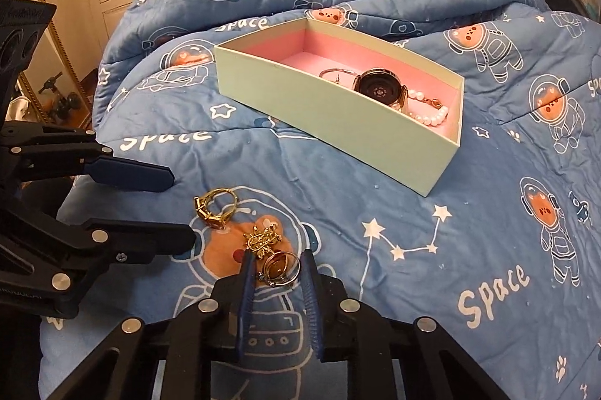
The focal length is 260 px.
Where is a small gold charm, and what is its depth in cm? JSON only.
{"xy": [260, 242], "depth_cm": 13.2}
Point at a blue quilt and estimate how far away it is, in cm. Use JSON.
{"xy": [482, 223], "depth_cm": 13.7}
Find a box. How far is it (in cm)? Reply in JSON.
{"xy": [310, 110], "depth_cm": 17.4}
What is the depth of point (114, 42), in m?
0.277
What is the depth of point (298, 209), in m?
0.146
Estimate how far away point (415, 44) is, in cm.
26.9
